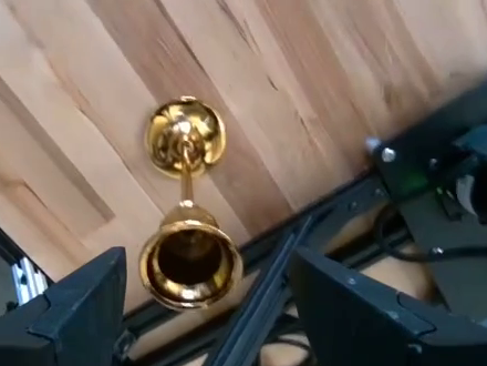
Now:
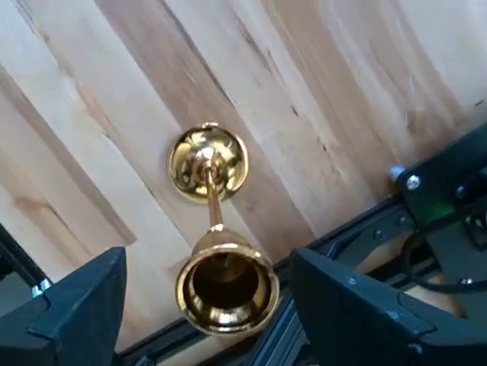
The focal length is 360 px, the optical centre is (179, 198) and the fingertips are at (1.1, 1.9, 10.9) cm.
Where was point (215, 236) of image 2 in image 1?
[182, 212]
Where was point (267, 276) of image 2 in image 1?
[229, 252]
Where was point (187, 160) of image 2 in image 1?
[164, 134]
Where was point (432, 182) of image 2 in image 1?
[407, 154]
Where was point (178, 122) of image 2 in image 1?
[154, 95]
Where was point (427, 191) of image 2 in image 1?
[402, 163]
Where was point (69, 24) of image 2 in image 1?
out of view
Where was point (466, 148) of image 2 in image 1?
[440, 119]
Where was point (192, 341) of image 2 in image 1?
[169, 315]
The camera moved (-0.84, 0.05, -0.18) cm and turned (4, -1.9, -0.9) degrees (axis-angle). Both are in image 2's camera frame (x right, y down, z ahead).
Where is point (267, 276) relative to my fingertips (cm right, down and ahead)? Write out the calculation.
In image 1: (229, 252)
Lens distortion: small
Corrected for the turn = (229, 252) rotated by (-4, 1.9, 0.9) degrees = (241, 279)
Parallax in x = 241 - 267 = -26 px
Pixels from centre = 241 - 179 = 62 px
Depth = (focal length * move right - pixels from centre * move ahead) / parallax = (360 * (-0.84) - 62 * (-0.18)) / (-26) = (-302.4 - (-11.16)) / (-26) = -291.24 / (-26) = 11.2 cm
Right of the camera = (x - centre x) * depth / focal length = (267 - 179) * 11.2 / 360 = 2.7 cm
Down from the camera = (y - centre y) * depth / focal length = (276 - 198) * 11.2 / 360 = 2.4 cm
From the fingertips = (right, down, depth) - fingertips = (2.7, 2.4, 11.2) - (1.1, 1.9, 10.9) = (1.6, 0.5, 0.3) cm
Between the fingers? yes
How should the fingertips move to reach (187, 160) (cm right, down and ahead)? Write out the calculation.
In image 1: (164, 134)
Lens distortion: small
Corrected for the turn = (164, 134) rotated by (-4, 1.9, 0.9) degrees = (177, 160)
Parallax in x = 177 - 187 = -10 px
Pixels from centre = 177 - 179 = -2 px
Depth = (focal length * move right - pixels from centre * move ahead) / parallax = (360 * (-0.84) - (-2) * (-0.18)) / (-10) = (-302.4 - 0.36) / (-10) = -302.76 / (-10) = 30.3 cm
Right of the camera = (x - centre x) * depth / focal length = (187 - 179) * 30.3 / 360 = 0.7 cm
Down from the camera = (y - centre y) * depth / focal length = (160 - 198) * 30.3 / 360 = -3.2 cm
From the fingertips = (right, down, depth) - fingertips = (0.7, -3.2, 30.3) - (1.1, 1.9, 10.9) = (-0.4, -5.1, 19.4) cm
Between the fingers? no
